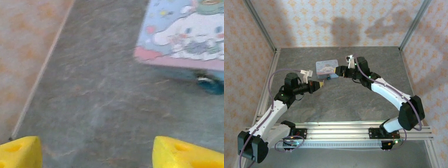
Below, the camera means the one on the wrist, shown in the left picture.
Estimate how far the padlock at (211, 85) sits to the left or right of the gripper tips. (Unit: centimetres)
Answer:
Right by 13.9 centimetres.
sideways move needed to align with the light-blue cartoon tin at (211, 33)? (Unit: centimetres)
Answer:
Right by 12.6 centimetres.
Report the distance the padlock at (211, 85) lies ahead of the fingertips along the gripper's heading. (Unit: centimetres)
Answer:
16.8 centimetres.
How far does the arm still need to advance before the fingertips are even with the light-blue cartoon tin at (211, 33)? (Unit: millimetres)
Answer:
170 millimetres.
